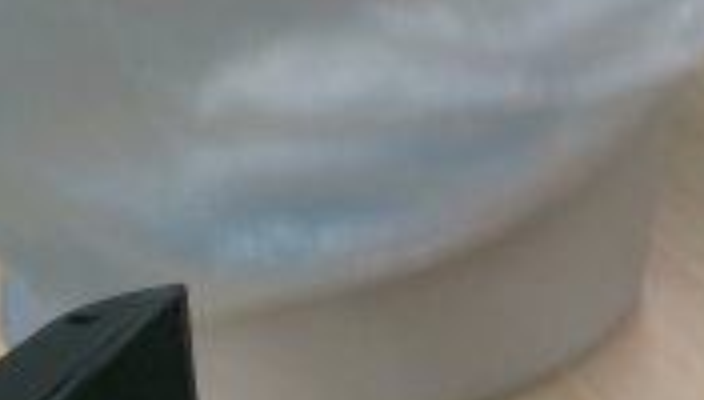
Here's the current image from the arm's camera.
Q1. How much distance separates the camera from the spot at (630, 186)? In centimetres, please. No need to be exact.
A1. About 23 cm.

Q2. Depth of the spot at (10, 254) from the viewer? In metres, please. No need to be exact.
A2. About 0.20 m.

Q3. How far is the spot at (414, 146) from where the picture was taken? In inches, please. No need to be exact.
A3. About 7 in.

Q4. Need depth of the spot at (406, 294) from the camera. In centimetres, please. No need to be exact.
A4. About 23 cm.

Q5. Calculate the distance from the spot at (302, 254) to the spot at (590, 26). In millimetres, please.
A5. About 74 mm.

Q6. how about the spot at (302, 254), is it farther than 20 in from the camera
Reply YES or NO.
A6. NO.

